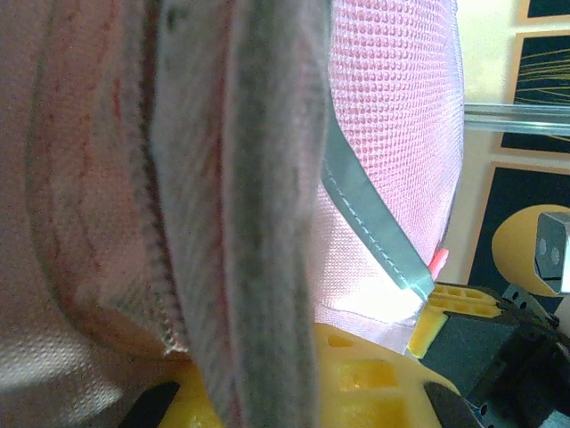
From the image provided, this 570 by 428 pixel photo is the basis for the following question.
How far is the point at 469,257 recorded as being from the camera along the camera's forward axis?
2.376 ft

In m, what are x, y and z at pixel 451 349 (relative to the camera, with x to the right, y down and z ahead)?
(0.098, 0.077, 0.203)

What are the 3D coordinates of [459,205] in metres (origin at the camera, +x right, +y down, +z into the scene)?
(0.377, -0.023, 0.752)

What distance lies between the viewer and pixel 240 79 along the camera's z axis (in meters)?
0.062

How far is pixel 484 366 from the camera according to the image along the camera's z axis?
0.200m

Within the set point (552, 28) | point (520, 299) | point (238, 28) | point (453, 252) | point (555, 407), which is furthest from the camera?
point (453, 252)

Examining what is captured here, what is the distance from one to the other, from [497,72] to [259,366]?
2.434 feet

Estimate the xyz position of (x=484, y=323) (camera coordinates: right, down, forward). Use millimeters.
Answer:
(112, 60, 194)

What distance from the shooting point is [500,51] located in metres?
0.573

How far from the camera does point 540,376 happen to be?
19.1 cm

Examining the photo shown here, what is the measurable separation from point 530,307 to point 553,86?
0.588m

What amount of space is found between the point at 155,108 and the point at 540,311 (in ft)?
0.836

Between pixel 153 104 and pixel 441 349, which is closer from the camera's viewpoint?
pixel 153 104

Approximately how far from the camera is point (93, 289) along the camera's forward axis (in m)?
0.074

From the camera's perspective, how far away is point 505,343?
194 mm

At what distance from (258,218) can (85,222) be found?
0.038m

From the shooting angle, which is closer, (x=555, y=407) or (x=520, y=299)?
(x=555, y=407)

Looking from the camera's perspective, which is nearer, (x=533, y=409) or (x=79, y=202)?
(x=79, y=202)

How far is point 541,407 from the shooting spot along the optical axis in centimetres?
17.7

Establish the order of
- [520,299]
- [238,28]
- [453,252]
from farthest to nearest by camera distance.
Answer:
[453,252], [520,299], [238,28]

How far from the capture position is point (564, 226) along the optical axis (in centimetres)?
19.2

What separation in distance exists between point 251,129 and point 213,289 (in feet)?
0.099
